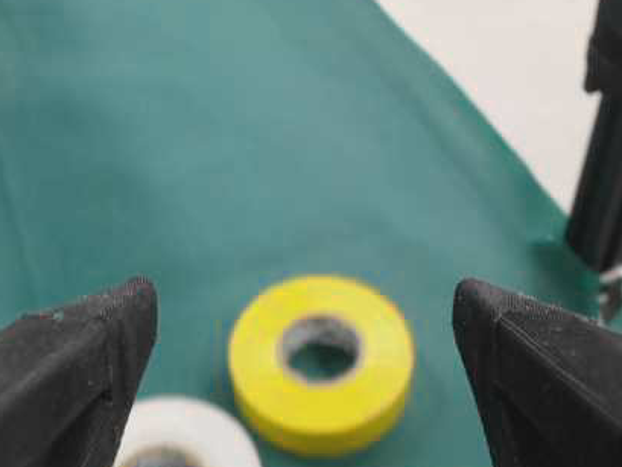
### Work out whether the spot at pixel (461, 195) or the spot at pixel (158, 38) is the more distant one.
The spot at pixel (158, 38).

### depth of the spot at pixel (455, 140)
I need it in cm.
50.2 centimetres.

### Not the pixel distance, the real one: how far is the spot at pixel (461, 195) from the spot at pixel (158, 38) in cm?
20.7 centimetres.

